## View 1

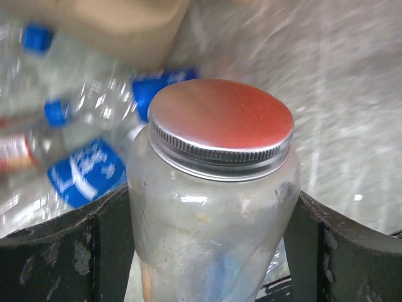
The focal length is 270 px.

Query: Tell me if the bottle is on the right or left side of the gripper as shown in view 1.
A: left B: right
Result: A
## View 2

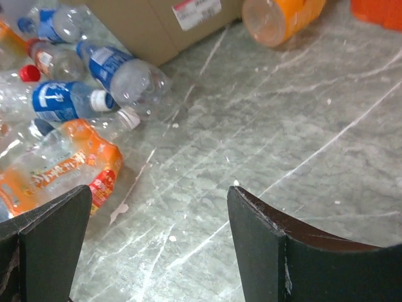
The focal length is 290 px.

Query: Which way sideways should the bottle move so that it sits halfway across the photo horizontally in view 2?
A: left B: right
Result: B
